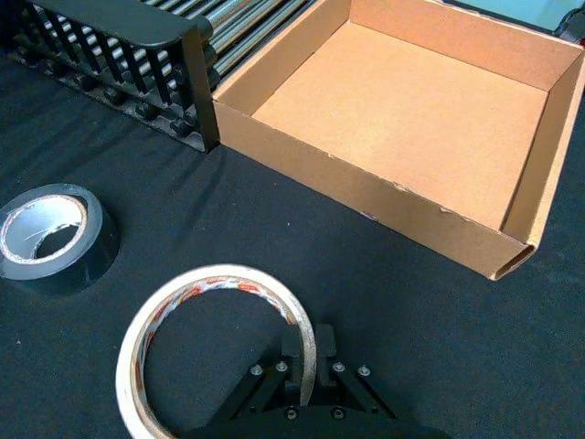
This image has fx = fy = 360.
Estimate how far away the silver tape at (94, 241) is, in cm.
20.3
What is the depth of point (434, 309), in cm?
19.5
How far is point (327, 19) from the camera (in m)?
0.310
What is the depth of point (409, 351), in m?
0.183
